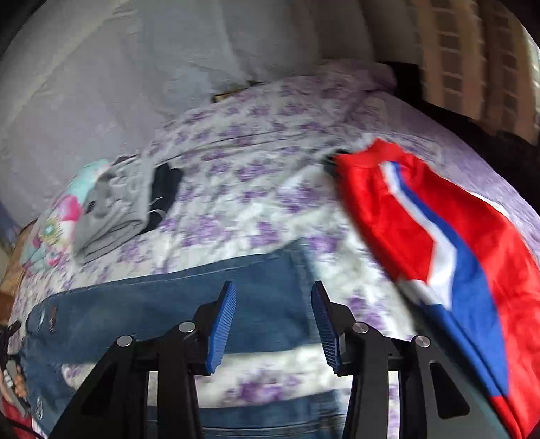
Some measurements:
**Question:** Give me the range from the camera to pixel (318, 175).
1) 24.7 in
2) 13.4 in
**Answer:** 2

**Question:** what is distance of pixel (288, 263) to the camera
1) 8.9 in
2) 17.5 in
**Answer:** 1

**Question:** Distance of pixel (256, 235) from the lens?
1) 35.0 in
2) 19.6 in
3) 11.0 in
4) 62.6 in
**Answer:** 3

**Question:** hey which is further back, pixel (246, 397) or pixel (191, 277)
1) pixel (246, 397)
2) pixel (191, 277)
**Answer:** 2

